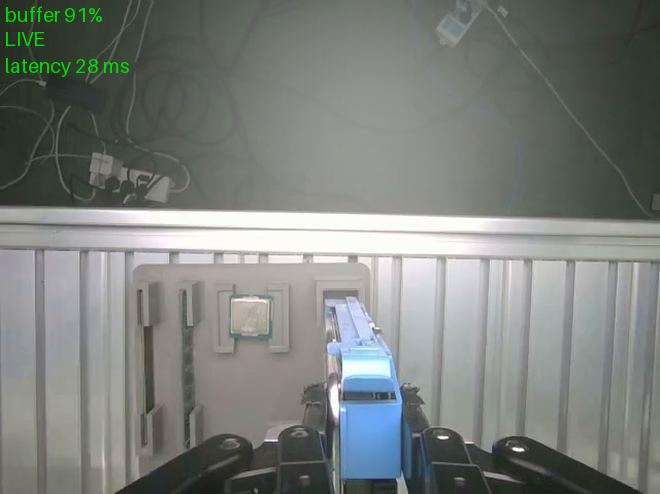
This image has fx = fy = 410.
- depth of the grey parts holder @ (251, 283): 35.0cm
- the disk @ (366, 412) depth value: 13.3cm
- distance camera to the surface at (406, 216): 35.9cm
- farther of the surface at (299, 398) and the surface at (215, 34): the surface at (215, 34)
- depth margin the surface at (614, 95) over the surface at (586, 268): 78.3cm
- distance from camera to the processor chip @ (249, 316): 34.1cm
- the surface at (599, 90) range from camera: 114.4cm
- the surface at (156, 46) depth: 112.0cm
